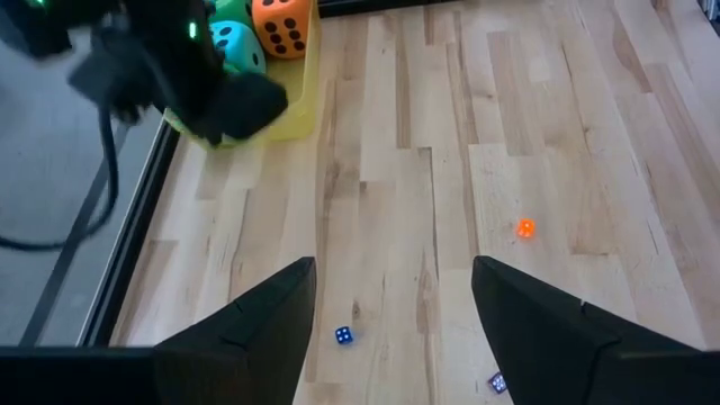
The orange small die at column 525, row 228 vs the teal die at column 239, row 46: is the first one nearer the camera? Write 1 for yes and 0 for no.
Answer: 1
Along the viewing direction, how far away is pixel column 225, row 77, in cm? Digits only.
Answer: 31.7
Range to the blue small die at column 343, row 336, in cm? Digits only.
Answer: 35.0
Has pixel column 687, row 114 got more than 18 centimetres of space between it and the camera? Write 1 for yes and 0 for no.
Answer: 1
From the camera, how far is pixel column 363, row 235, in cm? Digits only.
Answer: 40.7
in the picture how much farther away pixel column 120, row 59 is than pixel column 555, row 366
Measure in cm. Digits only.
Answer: 19.1
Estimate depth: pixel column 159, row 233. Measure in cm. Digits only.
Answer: 45.4
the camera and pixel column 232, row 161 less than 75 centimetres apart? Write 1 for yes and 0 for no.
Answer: 1
